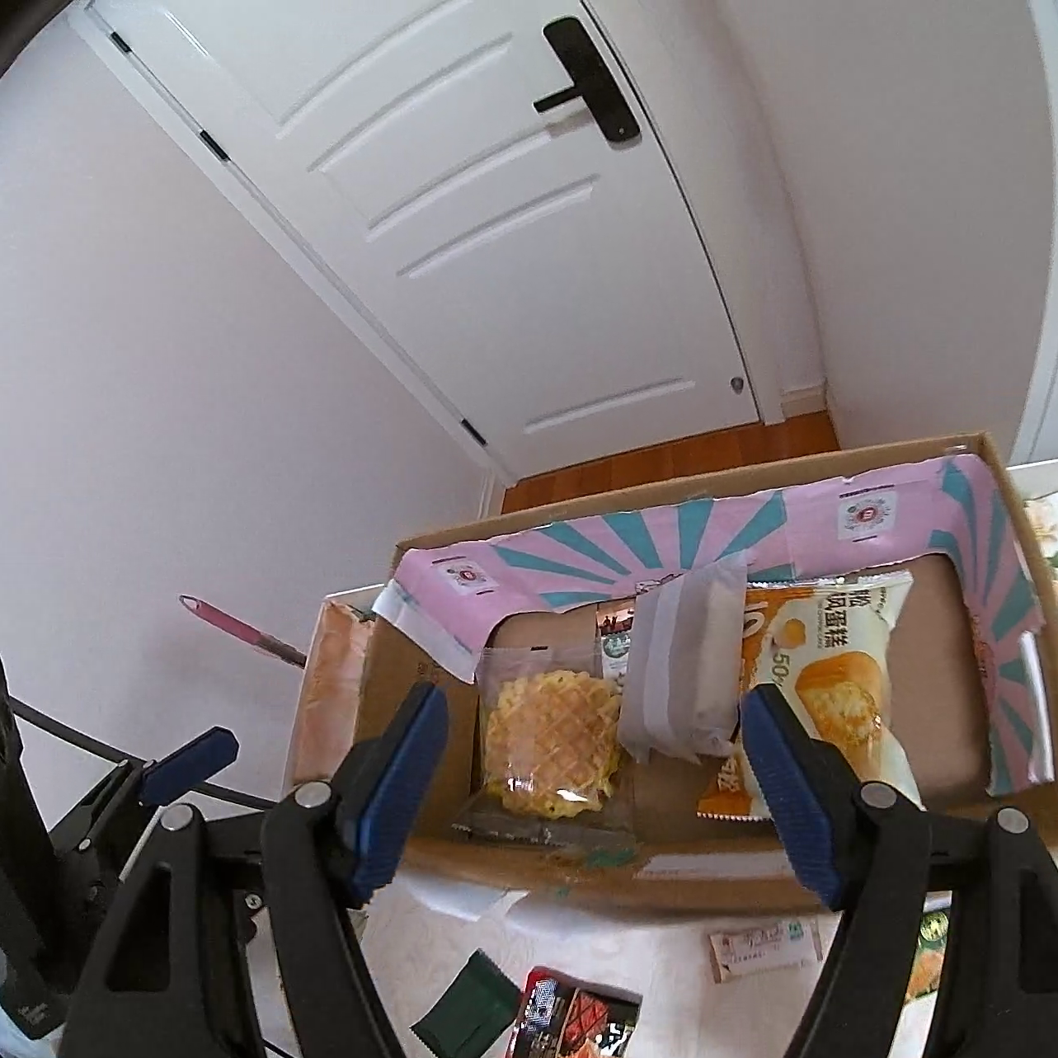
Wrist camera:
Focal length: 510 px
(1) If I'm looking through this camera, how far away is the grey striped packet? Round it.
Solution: 0.22 m
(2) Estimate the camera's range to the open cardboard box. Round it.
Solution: 0.15 m
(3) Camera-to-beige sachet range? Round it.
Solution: 0.18 m
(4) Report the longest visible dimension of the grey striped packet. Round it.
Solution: 0.09 m
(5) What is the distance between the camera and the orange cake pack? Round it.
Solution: 0.19 m
